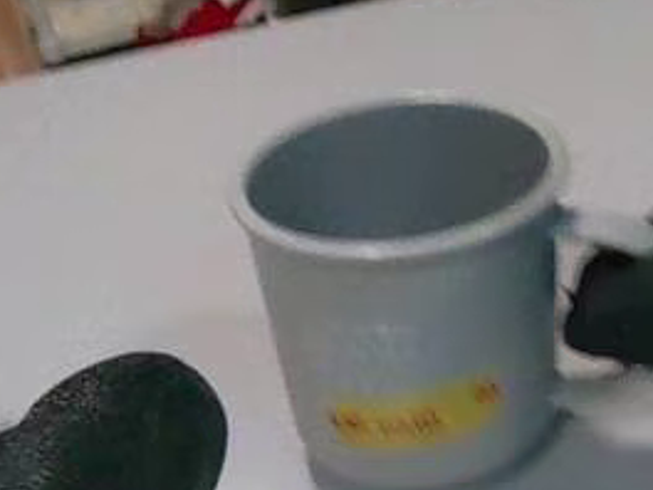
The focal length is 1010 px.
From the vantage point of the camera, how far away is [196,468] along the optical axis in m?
0.094

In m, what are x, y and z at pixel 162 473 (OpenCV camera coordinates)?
(-0.014, 0.019, 0.086)

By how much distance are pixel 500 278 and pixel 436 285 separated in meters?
0.017

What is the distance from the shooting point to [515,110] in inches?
10.70

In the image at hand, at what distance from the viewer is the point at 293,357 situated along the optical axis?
0.267 m

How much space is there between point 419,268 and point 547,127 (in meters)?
0.057

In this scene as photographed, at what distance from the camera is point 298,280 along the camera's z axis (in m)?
0.246

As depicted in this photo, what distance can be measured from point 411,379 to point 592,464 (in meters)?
0.058

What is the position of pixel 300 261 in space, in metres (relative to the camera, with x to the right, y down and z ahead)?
(-0.006, 0.004, 0.241)

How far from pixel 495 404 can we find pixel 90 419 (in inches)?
7.57

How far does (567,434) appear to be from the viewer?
27.8cm

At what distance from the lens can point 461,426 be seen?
0.263 meters

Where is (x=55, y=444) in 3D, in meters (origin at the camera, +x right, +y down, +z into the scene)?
(-0.021, 0.015, 0.079)

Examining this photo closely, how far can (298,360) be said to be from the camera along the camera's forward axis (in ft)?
0.872

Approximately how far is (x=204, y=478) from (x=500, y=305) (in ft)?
0.526

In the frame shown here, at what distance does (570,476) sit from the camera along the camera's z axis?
0.868 ft

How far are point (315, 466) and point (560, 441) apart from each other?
0.227ft

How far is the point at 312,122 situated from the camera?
0.288 meters
